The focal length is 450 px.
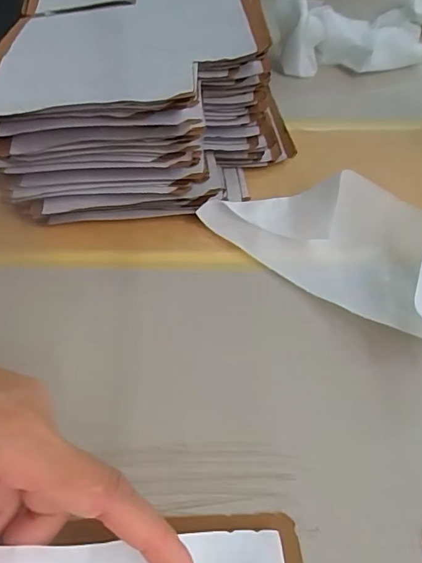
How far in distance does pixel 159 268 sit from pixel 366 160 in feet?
0.733

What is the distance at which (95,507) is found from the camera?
17.8 centimetres

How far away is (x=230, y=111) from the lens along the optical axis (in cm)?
34.0

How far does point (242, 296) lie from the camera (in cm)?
30.5

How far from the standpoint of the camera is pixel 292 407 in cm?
26.5

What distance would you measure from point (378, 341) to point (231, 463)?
113 mm

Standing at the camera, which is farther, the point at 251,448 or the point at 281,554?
the point at 251,448

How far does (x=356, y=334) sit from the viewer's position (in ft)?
0.930

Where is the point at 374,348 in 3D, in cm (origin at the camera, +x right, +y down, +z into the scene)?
(9.7, 3.9, 27.8)

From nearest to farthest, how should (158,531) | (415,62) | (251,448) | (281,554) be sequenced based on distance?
(158,531)
(281,554)
(251,448)
(415,62)

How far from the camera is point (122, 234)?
0.336 metres

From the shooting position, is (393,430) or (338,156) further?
(338,156)

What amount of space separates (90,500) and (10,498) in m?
0.053

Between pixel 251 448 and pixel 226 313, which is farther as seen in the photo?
pixel 226 313

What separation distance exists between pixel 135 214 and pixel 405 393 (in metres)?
0.216

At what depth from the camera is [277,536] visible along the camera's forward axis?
0.219 m

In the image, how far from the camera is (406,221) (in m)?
0.327

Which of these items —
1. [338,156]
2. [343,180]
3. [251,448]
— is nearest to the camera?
[251,448]

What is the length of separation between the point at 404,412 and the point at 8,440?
0.672 feet

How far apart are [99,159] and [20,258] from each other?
0.299ft

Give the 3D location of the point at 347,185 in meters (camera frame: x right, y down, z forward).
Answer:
(0.101, -0.072, 0.333)

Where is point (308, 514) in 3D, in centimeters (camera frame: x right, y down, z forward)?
(4.7, 11.2, 23.1)

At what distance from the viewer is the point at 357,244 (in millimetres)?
328
